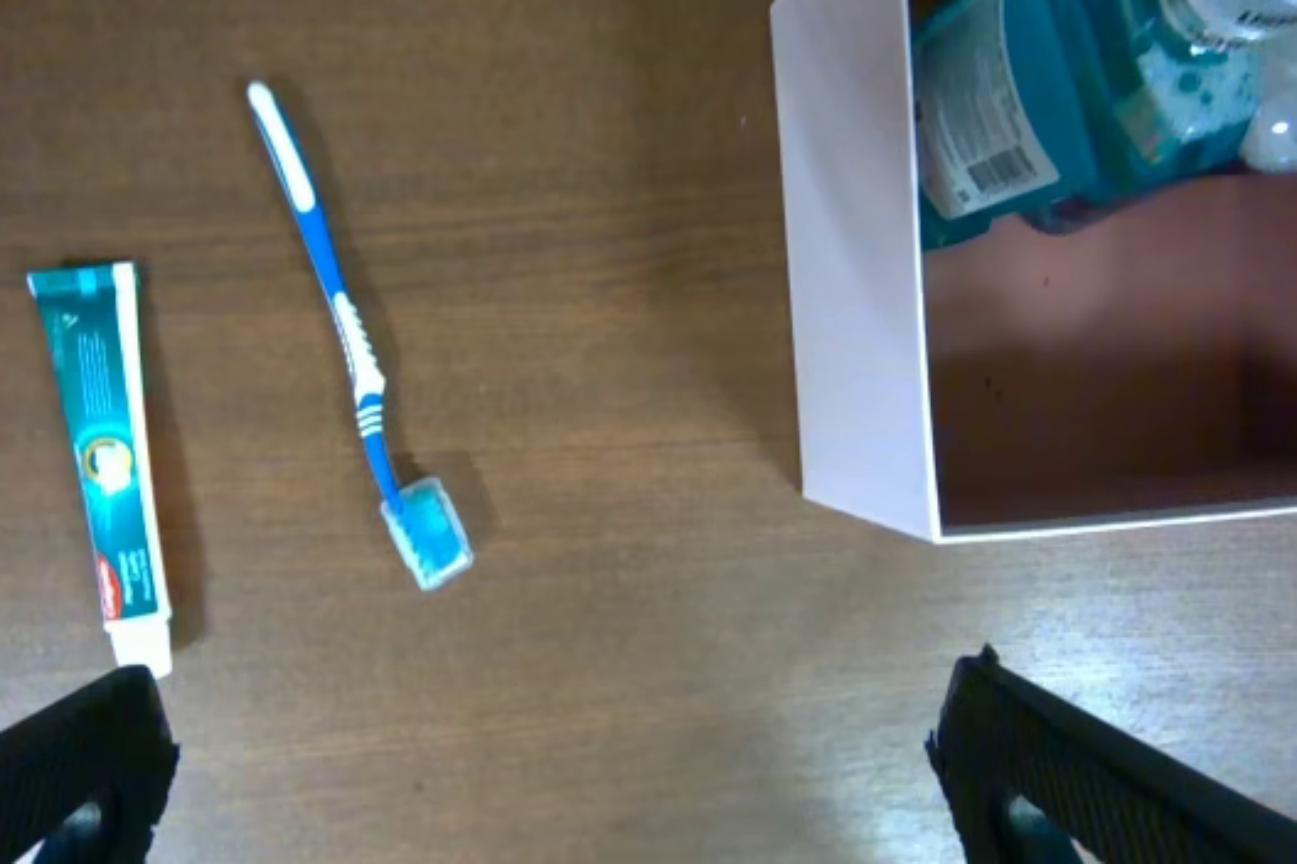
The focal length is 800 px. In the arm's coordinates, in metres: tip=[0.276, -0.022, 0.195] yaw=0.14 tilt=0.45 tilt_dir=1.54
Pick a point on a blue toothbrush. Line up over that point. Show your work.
Blue toothbrush: at (419, 510)
Going straight down, the gripper lands at: (513, 502)
Offset right in the image ≈ -0.034 m
Offset up in the image ≈ -0.002 m
Image right, in the arm's axes = (cos(yaw), sin(yaw)) = (cos(0.14), sin(0.14)) = (0.990, 0.140)
Image up, in the arm's axes = (-sin(yaw), cos(yaw)) = (-0.140, 0.990)
Move = offset right × image right + offset up × image up = -0.034 × (0.990, 0.140) + (-0.002) × (-0.140, 0.990) = (-0.033, -0.007) m
New position = tip + move = (0.276, -0.022) + (-0.033, -0.007) = (0.243, -0.029) m
Distance to move = √((-0.033)² + (-0.007)²) = 0.034 m
Lined up before the move (within 0.02 m)? 0.034 ≥ 0.02, so no
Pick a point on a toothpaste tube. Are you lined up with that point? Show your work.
Toothpaste tube: at (84, 296)
Going straight down, the gripper lands at: (513, 502)
Offset right in the image ≈ -0.149 m
Offset up in the image ≈ 0.074 m
Image right, in the arm's axes = (cos(yaw), sin(yaw)) = (cos(0.14), sin(0.14)) = (0.990, 0.140)
Image up, in the arm's axes = (-sin(yaw), cos(yaw)) = (-0.140, 0.990)
Move = offset right × image right + offset up × image up = -0.149 × (0.990, 0.140) + 0.074 × (-0.140, 0.990) = (-0.158, 0.052) m
New position = tip + move = (0.276, -0.022) + (-0.158, 0.052) = (0.118, 0.030) m
Distance to move = √((-0.158)² + 0.052²) = 0.166 m
Lined up (within 0.02 m)? 0.166 ≥ 0.02, so no
